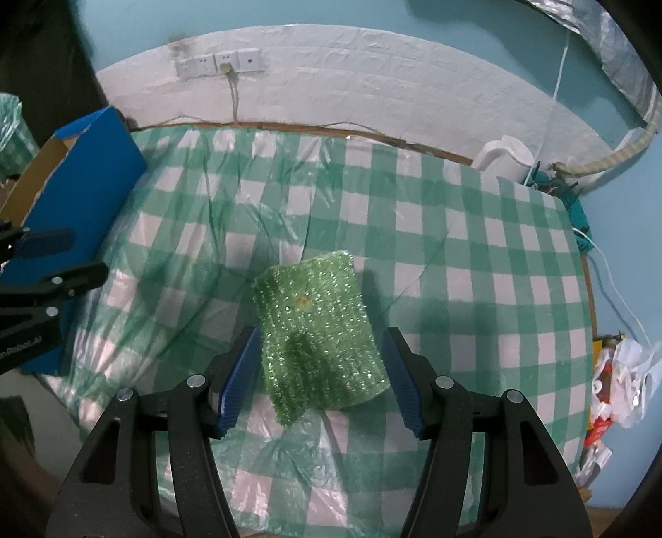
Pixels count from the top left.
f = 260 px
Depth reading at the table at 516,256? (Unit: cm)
The camera is 23.6 cm from the table at 516,256.
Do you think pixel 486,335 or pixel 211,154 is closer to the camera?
Pixel 486,335.
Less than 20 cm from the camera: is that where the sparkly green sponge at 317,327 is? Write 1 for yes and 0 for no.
1
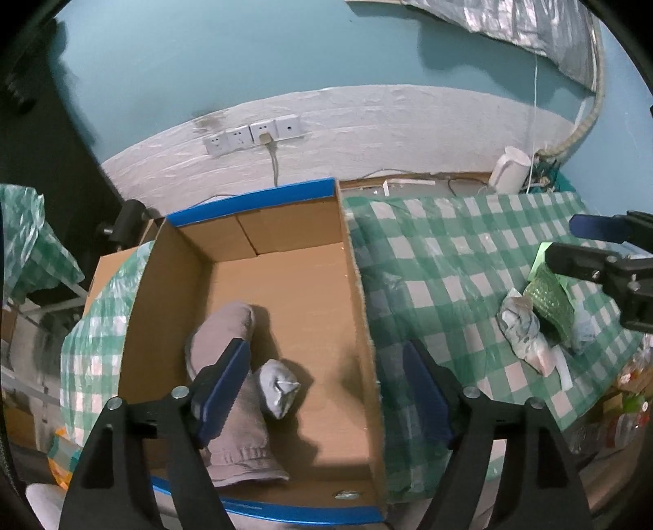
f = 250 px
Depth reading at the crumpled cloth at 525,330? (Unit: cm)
The camera is 21.9 cm from the crumpled cloth at 525,330.
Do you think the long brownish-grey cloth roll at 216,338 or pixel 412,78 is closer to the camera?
The long brownish-grey cloth roll at 216,338.
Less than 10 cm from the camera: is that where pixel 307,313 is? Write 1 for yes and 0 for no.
0
